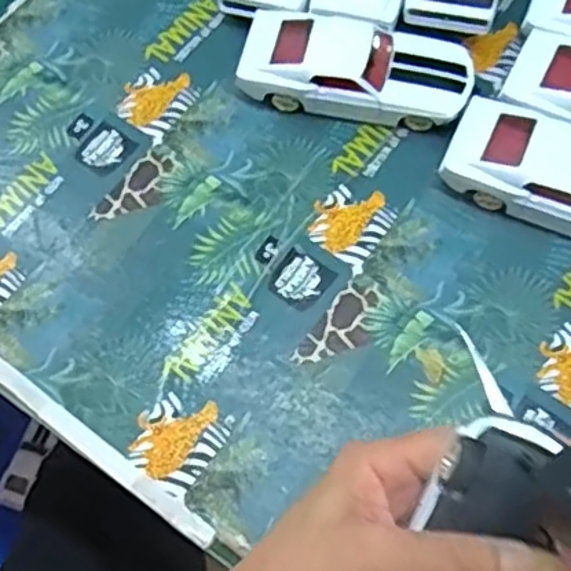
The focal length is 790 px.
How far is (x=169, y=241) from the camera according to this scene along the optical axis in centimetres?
43.0

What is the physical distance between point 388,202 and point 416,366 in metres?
0.095

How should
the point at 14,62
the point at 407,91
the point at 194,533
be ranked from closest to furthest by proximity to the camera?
the point at 194,533 → the point at 407,91 → the point at 14,62

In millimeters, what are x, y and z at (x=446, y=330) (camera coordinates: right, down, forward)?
(82, 23, 398)

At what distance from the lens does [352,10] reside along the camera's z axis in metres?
0.448

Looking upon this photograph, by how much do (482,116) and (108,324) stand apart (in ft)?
0.746

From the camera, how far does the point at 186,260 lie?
1.392 feet

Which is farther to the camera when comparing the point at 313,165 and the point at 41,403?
the point at 313,165

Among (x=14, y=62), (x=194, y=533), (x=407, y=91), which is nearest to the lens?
(x=194, y=533)

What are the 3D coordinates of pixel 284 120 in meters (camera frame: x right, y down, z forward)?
(0.000, -0.097, 0.456)

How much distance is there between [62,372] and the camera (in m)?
0.407

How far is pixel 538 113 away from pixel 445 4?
0.086 metres

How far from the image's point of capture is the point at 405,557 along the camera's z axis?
27.6 centimetres

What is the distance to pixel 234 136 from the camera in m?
0.453

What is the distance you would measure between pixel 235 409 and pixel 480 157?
0.590 feet

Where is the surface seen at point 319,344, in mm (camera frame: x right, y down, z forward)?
(18, 30, 401)

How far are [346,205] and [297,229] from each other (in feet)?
0.098

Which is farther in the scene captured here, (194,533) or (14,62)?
(14,62)

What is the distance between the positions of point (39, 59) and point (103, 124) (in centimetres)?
6.6

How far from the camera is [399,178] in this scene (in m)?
0.434

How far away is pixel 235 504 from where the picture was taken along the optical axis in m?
0.375

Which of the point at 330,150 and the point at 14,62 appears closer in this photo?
the point at 330,150

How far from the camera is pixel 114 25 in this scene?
1.614ft
